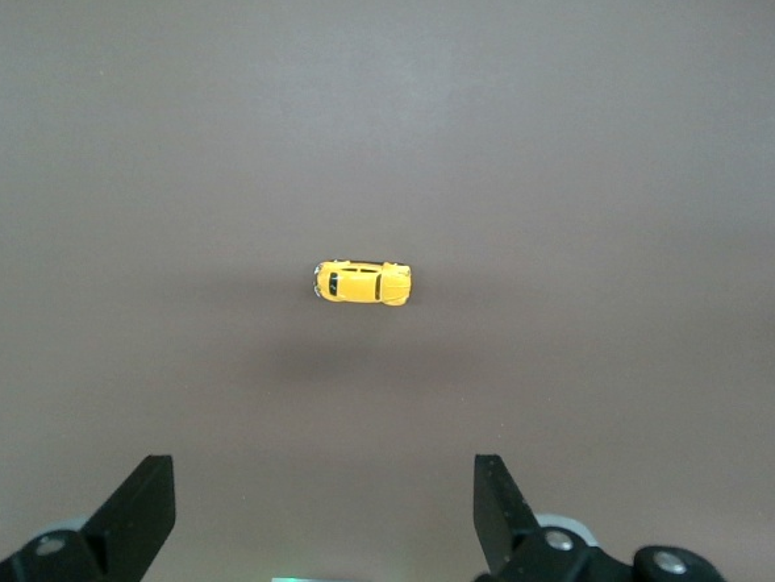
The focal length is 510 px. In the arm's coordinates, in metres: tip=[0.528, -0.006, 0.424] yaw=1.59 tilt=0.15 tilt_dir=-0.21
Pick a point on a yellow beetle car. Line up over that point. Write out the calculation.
Yellow beetle car: pixel (341, 279)
Going straight down, the gripper lands at: (361, 238)
Error right in the picture ~ -0.022 m
Error up in the picture ~ -0.039 m
Picture right, in the arm's axes = (cos(yaw), sin(yaw)) = (cos(1.59), sin(1.59)) = (-0.019, 1.000)
Picture up, in the arm's axes = (-sin(yaw), cos(yaw)) = (-1.000, -0.019)
Move = error right * picture right + error up * picture up = -0.022 * (-0.019, 1.000) + (-0.039) * (-1.000, -0.019) = (0.039, -0.021) m
New position = tip + move = (0.528, -0.006) + (0.039, -0.021) = (0.567, -0.027) m
Distance to move = sqrt(0.039**2 + (-0.021)**2) = 0.044 m
Lined up to begin with (within 0.02 m)? 0.044 >= 0.02, so no
